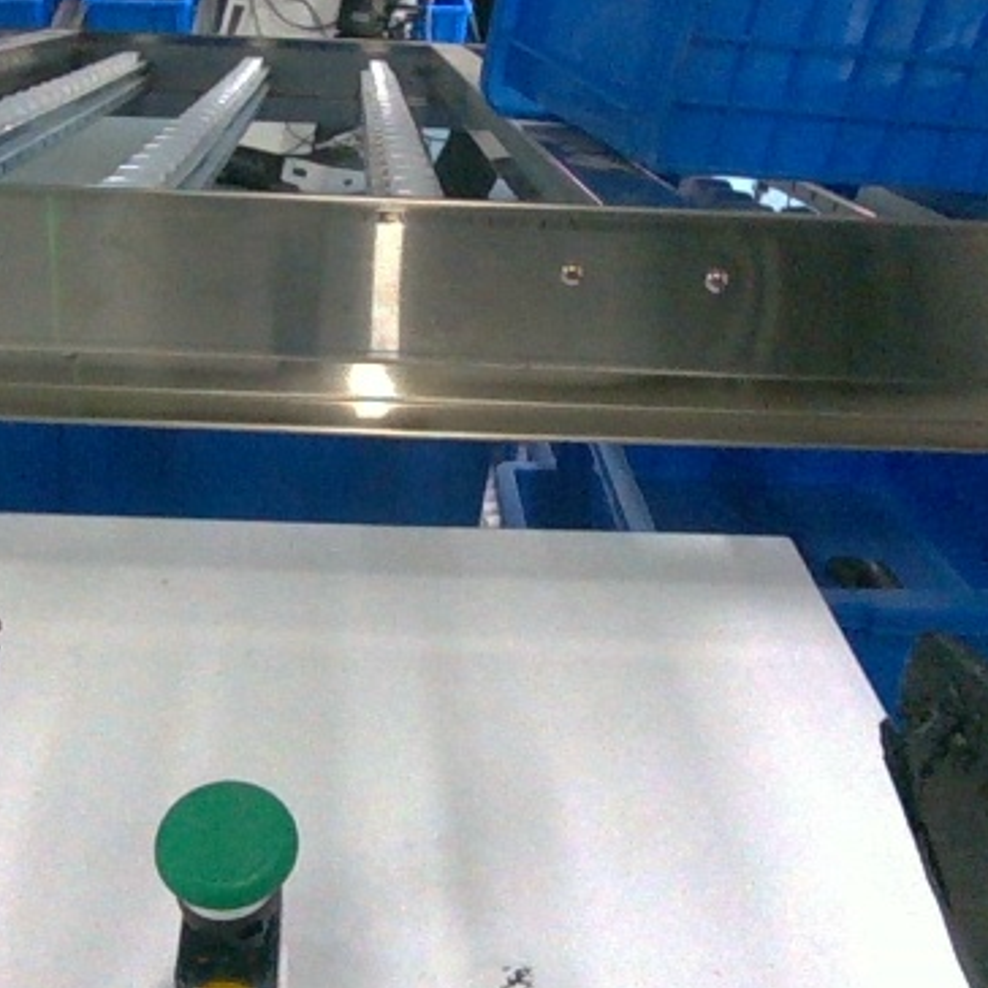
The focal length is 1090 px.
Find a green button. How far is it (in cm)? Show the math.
Position in the image: (226, 840)
Opposite edges: (156, 846), (297, 846)
Span in pixels = 297 - 156 = 141 px
Actual span ~ 3.7 cm
Distance from the camera = focal length * actual span / span in pixels = 1090 * 3.7 / 141 = 28.6 cm
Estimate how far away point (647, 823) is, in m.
0.389
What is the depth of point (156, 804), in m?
0.387
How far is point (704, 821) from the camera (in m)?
0.390
